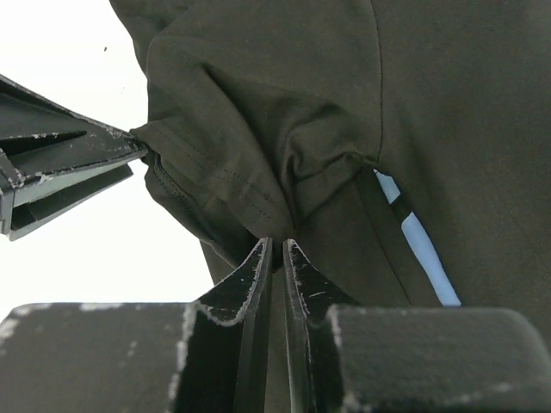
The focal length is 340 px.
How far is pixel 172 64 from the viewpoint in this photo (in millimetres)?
186

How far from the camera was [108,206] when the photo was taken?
0.266 m

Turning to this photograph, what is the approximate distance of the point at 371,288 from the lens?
152 mm

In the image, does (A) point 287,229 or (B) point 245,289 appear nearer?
(B) point 245,289

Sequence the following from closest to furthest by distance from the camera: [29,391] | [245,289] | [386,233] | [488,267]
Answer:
1. [29,391]
2. [245,289]
3. [488,267]
4. [386,233]

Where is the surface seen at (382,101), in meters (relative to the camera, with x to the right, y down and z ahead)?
(0.046, -0.045, 0.149)

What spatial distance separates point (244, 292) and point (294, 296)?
13 millimetres

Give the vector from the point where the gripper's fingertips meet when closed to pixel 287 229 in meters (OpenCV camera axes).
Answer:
(0.005, -0.005, 0.010)

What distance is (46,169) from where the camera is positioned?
0.546ft

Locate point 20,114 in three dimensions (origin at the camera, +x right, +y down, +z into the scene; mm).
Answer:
(-132, -45, 172)

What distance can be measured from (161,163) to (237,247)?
7.0cm

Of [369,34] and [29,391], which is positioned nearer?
[29,391]

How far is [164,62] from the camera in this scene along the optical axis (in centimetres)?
18.8

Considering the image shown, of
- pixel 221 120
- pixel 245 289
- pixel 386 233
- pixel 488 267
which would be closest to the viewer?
pixel 245 289

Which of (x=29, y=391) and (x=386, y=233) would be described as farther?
(x=386, y=233)

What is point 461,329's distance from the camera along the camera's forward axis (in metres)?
0.033

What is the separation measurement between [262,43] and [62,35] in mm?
269

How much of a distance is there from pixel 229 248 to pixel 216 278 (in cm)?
3.1

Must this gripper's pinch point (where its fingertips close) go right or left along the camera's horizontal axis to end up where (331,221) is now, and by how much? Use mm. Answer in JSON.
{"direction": "right", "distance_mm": 27}

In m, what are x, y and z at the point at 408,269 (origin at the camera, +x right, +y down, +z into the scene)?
(0.056, 0.029, 0.146)

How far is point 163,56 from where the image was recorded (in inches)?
7.39

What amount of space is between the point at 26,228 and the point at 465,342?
0.217m

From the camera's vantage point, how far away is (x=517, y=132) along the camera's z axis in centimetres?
13.2

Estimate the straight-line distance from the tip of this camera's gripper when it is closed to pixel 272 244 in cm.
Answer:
0.5

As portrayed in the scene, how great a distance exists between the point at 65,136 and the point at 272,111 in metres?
0.114

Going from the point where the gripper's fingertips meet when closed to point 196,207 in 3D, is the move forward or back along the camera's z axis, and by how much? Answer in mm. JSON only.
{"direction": "forward", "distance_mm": 38}

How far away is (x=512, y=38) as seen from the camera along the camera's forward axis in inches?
5.30
